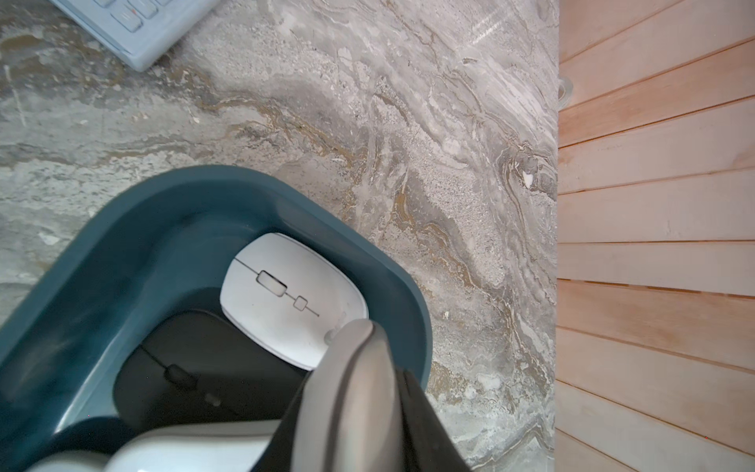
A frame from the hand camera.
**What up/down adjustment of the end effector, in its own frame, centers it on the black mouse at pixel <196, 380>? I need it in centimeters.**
Down 3.5 centimeters.

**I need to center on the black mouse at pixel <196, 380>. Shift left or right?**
Left.

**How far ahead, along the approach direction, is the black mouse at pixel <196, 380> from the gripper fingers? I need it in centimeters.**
Roughly 2.5 centimeters.

